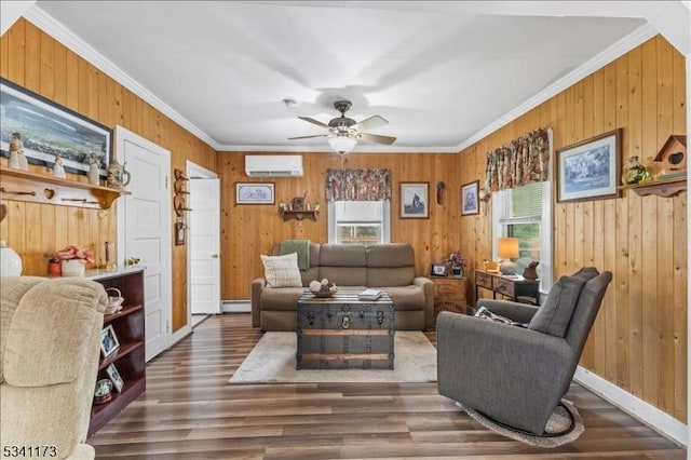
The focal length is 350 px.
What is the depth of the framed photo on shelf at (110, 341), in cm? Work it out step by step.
Opposite edges: (109, 324), (109, 357)
Real size ≈ 23.3 cm
Size in pixels = 357 - 324 = 33 px
Distance from the camera = focal length * real size / size in pixels = 350 * 23.3 / 33 = 247.1 cm
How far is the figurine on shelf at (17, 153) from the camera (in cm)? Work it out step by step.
Opposite edges: (18, 132), (18, 169)
Real size ≈ 20.2 cm
Size in pixels = 169 - 132 = 37 px
Distance from the camera = focal length * real size / size in pixels = 350 * 20.2 / 37 = 191.1 cm
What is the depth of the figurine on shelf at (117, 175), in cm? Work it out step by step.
Opposite edges: (117, 161), (117, 188)
Real size ≈ 21.4 cm
Size in pixels = 188 - 161 = 27 px
Distance from the camera = focal length * real size / size in pixels = 350 * 21.4 / 27 = 277.4 cm
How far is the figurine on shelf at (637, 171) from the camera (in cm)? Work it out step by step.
Opposite edges: (635, 155), (635, 184)
Real size ≈ 18.4 cm
Size in pixels = 184 - 155 = 29 px
Distance from the camera = focal length * real size / size in pixels = 350 * 18.4 / 29 = 222.1 cm
